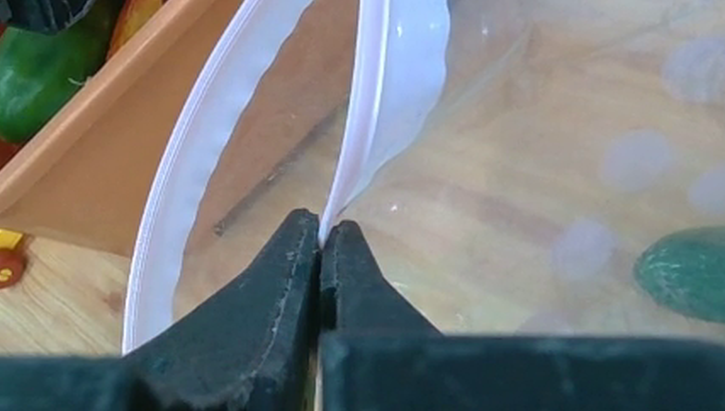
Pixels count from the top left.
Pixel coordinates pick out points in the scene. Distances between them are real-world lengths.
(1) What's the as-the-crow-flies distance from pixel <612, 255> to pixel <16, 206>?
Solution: About 10.7 in.
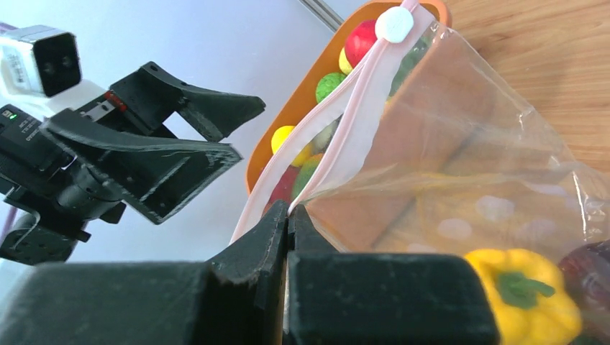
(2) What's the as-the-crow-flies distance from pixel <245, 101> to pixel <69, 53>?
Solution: About 5.5 in.
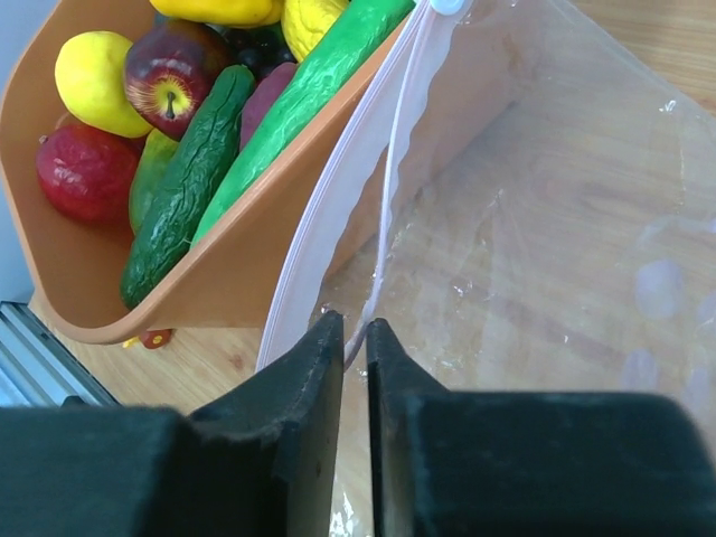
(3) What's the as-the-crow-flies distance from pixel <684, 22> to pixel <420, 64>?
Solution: About 11.2 in.
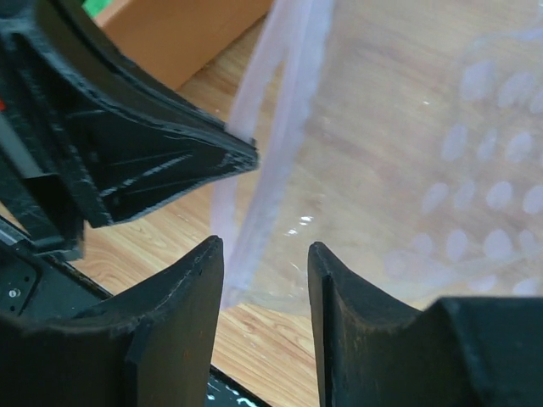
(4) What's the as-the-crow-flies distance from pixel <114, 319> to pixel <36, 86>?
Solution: About 3.2 in.
